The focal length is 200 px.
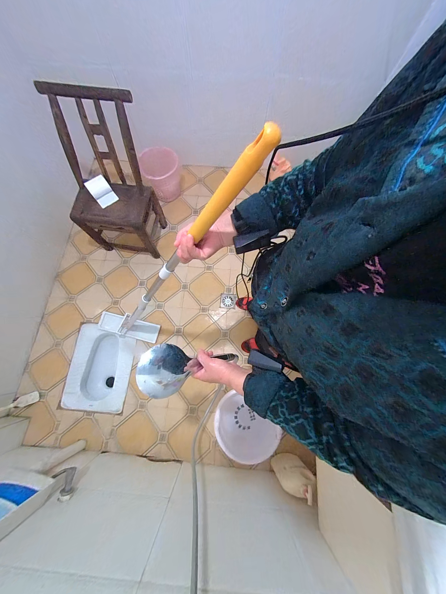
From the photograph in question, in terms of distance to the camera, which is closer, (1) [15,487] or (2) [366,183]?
(2) [366,183]

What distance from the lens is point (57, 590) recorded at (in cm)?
46.4

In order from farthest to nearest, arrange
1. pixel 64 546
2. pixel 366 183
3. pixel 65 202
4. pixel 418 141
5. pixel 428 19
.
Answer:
pixel 65 202, pixel 428 19, pixel 64 546, pixel 366 183, pixel 418 141

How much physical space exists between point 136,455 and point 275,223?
4.307 ft

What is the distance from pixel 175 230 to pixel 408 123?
4.729ft

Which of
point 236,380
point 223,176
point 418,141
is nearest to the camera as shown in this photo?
point 418,141

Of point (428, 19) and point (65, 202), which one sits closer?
point (428, 19)

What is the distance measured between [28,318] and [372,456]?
1.752m

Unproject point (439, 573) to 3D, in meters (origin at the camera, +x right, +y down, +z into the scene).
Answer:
(0.501, 0.640, 0.454)

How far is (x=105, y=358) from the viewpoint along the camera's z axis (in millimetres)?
1317

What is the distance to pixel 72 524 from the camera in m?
0.635

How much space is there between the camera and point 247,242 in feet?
1.195

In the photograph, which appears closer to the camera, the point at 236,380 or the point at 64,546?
the point at 236,380

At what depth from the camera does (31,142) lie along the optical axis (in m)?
1.005

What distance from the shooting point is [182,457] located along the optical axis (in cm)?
101.6

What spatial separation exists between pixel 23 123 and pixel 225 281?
4.209 ft

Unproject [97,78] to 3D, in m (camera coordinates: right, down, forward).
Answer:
(-0.699, -1.220, 1.095)

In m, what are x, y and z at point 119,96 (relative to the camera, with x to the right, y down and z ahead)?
(-0.444, -0.860, 0.845)

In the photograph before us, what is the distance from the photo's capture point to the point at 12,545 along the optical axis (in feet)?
1.807

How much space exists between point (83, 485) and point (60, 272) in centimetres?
123.9

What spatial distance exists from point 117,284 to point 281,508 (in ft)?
4.710

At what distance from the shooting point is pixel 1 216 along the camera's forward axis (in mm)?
1115

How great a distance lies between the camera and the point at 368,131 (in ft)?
0.642
